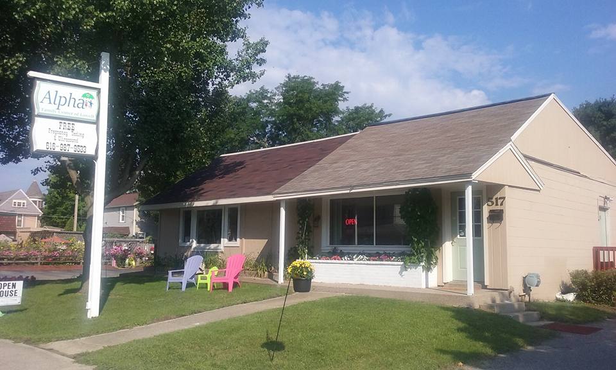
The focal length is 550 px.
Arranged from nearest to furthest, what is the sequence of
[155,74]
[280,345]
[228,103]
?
[280,345] < [155,74] < [228,103]

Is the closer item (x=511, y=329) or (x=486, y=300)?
(x=511, y=329)

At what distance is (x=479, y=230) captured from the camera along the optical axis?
13.2m

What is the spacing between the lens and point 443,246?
1338 cm

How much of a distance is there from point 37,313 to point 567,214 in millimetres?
13604

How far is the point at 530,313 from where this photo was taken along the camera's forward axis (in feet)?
37.5

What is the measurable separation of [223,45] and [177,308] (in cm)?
862

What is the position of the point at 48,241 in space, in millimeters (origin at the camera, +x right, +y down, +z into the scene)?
(-16242, 3554, 34531)

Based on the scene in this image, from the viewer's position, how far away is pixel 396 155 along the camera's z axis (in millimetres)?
14617

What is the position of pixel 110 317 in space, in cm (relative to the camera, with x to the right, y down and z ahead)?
(-401, 268, 1121)

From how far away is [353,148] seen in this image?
56.7 ft

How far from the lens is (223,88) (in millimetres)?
18109

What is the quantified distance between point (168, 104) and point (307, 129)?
2146 cm

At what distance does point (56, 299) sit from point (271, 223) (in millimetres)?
6503

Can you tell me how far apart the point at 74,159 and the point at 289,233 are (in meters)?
6.77

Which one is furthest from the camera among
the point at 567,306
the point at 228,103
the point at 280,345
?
the point at 228,103

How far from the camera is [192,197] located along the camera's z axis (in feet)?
63.8

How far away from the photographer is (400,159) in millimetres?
14133

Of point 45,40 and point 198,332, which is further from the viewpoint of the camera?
point 45,40

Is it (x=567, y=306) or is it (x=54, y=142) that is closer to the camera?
(x=54, y=142)

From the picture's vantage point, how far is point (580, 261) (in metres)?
15.6

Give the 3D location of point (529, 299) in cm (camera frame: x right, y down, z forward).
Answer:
(519, 268, 1291)

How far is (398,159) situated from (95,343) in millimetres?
8374
